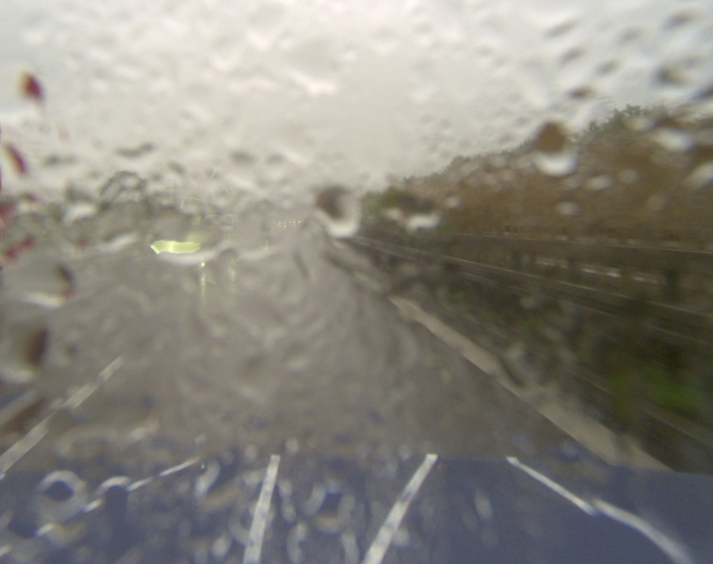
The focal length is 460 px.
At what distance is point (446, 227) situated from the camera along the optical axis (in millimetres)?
11657

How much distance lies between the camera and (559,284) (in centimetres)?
862

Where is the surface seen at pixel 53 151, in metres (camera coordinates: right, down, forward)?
(-8.64, -3.65, 11.48)

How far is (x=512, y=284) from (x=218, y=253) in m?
16.6

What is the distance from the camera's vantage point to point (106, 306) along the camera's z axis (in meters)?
8.57

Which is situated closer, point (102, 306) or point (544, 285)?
point (102, 306)

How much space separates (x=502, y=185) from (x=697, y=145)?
223 inches

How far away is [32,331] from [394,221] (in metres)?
9.78

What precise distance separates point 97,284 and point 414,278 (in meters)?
7.34

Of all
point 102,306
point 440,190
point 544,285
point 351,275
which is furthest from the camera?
point 351,275

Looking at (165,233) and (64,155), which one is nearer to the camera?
(64,155)

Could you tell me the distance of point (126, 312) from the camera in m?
8.08

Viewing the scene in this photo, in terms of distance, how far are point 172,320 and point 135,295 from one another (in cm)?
347

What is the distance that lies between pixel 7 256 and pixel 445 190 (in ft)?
34.1

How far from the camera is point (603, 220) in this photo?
6.69 meters

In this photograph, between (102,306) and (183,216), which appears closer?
(102,306)

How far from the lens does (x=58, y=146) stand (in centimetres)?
1172

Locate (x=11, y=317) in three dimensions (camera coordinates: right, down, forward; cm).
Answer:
(-621, 67, 746)

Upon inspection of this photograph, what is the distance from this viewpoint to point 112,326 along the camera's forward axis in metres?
7.03

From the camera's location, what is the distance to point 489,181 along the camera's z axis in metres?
9.05

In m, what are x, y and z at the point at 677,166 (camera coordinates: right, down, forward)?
(3.26, -1.24, 5.37)

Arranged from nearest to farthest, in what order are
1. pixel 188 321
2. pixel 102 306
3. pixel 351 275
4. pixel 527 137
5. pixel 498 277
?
pixel 188 321
pixel 102 306
pixel 498 277
pixel 351 275
pixel 527 137

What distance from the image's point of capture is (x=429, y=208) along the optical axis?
1164 cm
